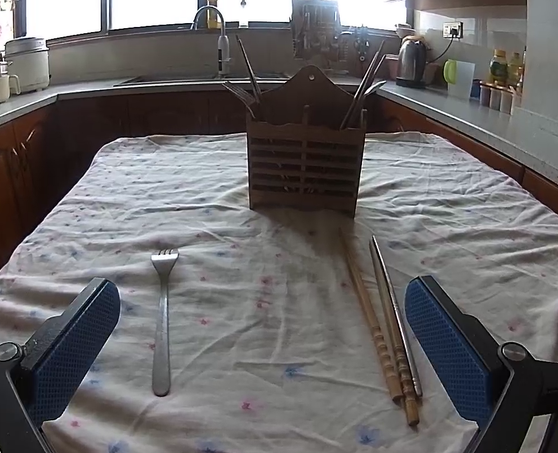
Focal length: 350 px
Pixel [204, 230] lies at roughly 40.5 cm from the camera.
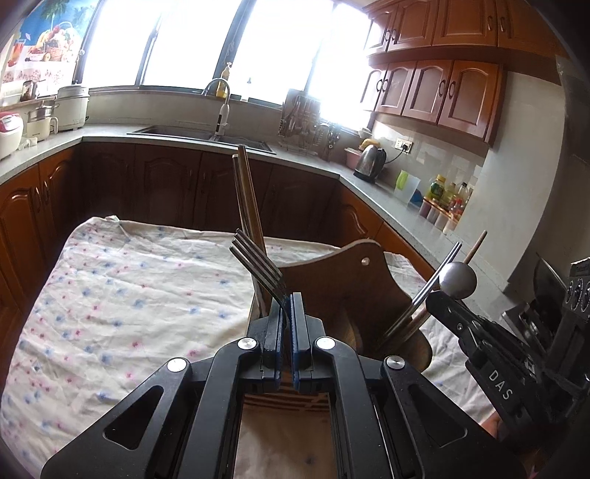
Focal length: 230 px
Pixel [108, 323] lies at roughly 20.5 cm from the camera.
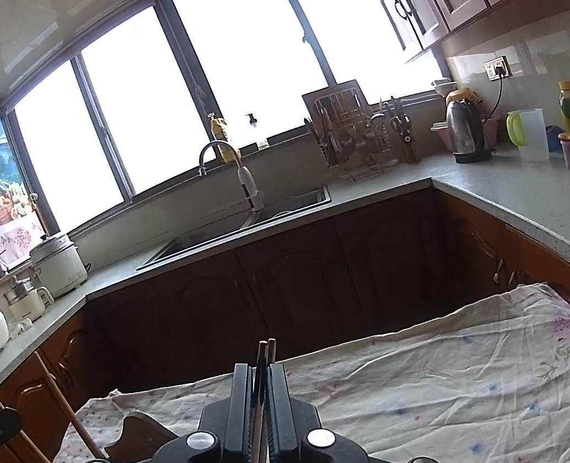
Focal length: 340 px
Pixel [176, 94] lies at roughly 176.8 cm from the camera.
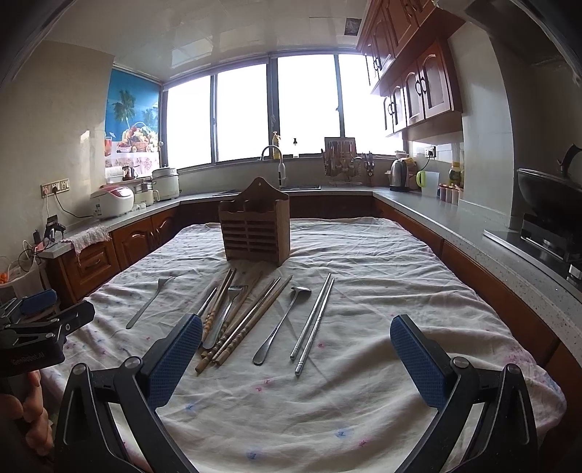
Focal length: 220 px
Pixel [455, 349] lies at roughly 20.2 cm from the camera.
